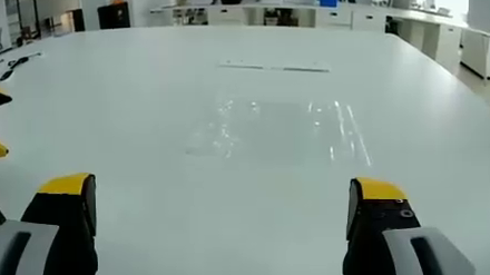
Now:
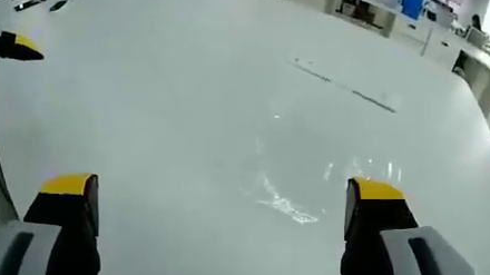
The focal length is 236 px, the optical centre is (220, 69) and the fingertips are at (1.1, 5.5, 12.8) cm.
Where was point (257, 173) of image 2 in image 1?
[223, 147]
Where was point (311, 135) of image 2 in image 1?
[259, 107]
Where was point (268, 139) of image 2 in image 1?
[223, 121]
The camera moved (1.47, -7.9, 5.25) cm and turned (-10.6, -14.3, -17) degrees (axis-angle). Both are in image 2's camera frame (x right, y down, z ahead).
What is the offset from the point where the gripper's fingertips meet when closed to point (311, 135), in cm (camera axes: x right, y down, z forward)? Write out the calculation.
Same point in image 1: (259, 107)
Lens distortion: too large to triangulate
Estimated depth ~ 35.0 cm
Right of the camera ~ 14.7 cm
Down from the camera ~ 10.7 cm
Offset = (right, down, depth) - fingertips = (14.7, 10.7, 35.0) - (1.1, 5.5, 12.8) = (13.6, 5.2, 22.2) cm
Between the fingers? no
